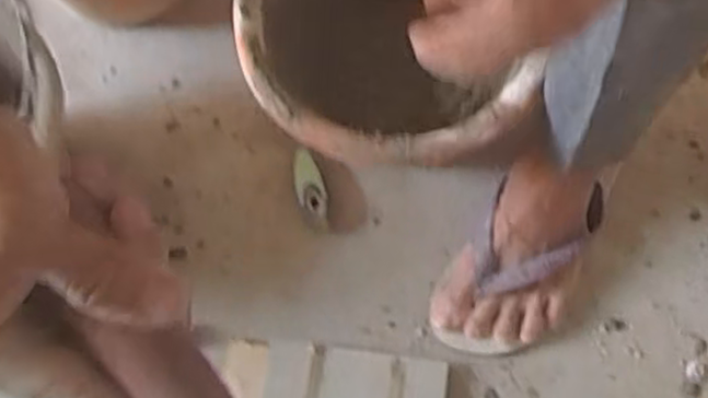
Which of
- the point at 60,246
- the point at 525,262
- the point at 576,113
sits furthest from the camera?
the point at 525,262

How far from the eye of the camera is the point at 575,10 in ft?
1.032

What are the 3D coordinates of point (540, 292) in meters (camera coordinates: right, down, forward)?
(0.160, 0.080, 0.668)

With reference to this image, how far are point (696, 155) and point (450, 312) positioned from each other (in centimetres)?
27.6

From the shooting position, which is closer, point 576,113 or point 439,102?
point 576,113

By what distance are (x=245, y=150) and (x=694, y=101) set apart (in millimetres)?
428

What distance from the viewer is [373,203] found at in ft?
2.411

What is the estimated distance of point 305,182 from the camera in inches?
28.28

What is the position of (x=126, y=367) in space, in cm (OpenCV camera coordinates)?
(-7.8, 5.8, 27.8)

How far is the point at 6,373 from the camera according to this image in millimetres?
275

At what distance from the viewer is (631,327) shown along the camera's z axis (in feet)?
2.218

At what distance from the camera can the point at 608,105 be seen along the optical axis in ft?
1.740

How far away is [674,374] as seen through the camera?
0.663m

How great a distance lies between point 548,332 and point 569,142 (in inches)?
7.44

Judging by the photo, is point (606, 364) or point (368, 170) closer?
point (606, 364)

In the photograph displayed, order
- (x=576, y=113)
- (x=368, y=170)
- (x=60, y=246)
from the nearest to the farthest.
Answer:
(x=60, y=246) → (x=576, y=113) → (x=368, y=170)

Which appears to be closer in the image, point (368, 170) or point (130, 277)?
point (130, 277)

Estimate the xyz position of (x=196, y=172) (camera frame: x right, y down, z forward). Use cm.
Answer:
(-14.6, -2.5, 75.6)

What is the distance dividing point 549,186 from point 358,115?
19.0 centimetres

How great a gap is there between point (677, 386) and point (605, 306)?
0.298ft

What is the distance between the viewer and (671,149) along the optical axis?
0.720 meters

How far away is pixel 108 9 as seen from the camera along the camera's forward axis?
2.655 ft

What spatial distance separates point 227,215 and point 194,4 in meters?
0.230
